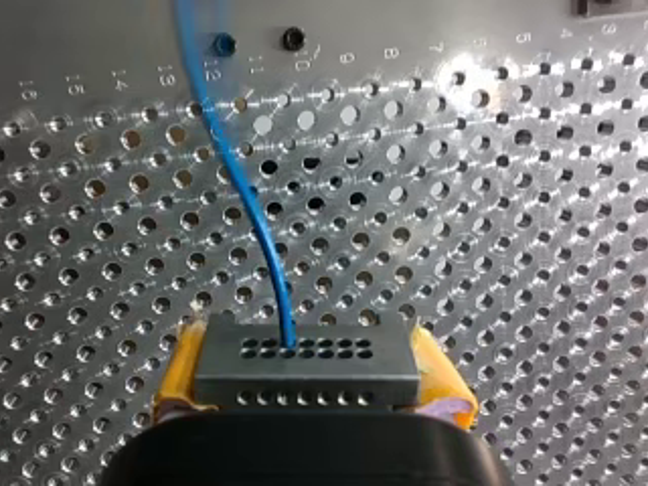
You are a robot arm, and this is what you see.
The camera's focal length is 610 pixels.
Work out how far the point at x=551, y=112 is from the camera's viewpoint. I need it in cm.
About 29.2 cm.
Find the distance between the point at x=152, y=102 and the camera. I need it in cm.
About 26.9 cm.
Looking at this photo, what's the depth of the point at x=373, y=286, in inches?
About 11.9 in.
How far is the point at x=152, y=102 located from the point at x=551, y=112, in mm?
About 183 mm.
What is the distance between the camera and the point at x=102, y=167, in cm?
About 27.3 cm.
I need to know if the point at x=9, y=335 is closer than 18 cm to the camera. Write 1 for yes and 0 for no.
0
